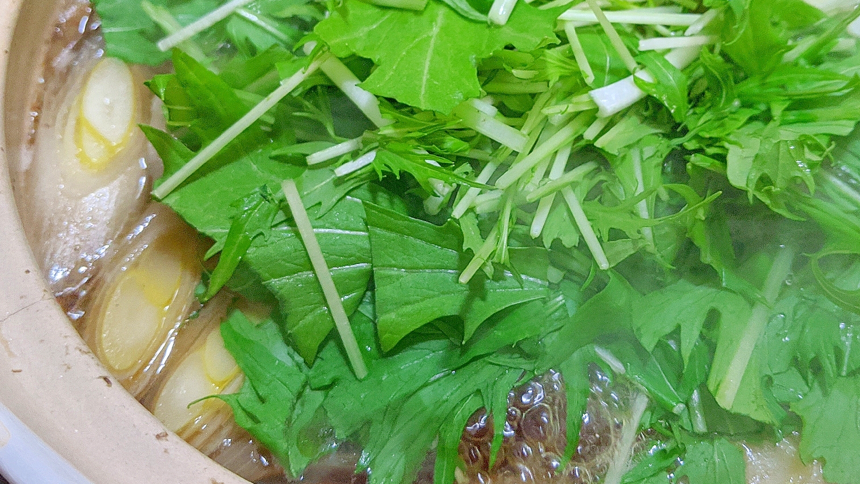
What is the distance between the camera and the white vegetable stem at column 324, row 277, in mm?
167 mm

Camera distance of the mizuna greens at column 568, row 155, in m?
0.178 m

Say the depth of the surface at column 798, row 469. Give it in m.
0.162 m

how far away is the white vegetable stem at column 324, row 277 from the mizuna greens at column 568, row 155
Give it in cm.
5.7 cm

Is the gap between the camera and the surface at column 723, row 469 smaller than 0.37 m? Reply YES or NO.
YES

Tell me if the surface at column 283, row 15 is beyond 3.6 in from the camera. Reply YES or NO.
YES

